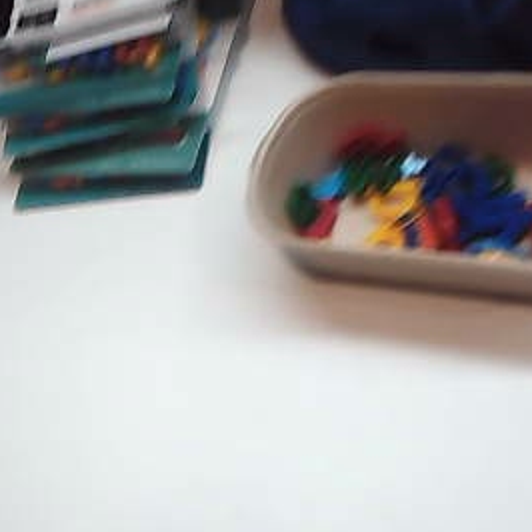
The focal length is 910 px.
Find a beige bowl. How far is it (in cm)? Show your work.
Position in the image: (511, 115)
Opposite edges: (462, 290), (465, 74)
Apparent size = √((465 - 462)² + (290 - 74)²) = 216 px
Real size ≈ 11.1 cm
Distance = focal length × real size / apparent size = 910 × 11.1 / 216 = 46.8 cm
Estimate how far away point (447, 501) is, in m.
0.40
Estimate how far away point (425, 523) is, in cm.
39.4
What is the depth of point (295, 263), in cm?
49.0
